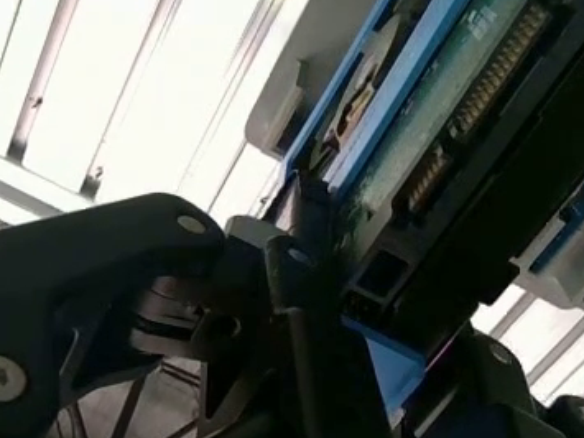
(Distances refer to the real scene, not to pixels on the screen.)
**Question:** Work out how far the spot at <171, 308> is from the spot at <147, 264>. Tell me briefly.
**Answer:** Around 1.2 centimeters.

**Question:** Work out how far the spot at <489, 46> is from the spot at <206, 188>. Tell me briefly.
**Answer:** Around 25.5 centimeters.

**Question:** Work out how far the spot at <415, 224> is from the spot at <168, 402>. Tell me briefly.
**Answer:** Around 147.7 centimeters.

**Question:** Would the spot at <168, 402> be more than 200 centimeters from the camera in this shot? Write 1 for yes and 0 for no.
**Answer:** 0

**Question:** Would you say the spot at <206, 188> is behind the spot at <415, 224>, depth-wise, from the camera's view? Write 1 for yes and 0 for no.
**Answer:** 1

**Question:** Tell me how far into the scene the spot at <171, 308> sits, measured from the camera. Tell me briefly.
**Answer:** About 10.7 centimeters from the camera.

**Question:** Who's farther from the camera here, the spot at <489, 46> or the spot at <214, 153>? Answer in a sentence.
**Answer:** The spot at <214, 153> is deeper.

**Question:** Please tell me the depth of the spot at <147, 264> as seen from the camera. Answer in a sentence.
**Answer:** The camera is 9.9 centimeters from the spot at <147, 264>.

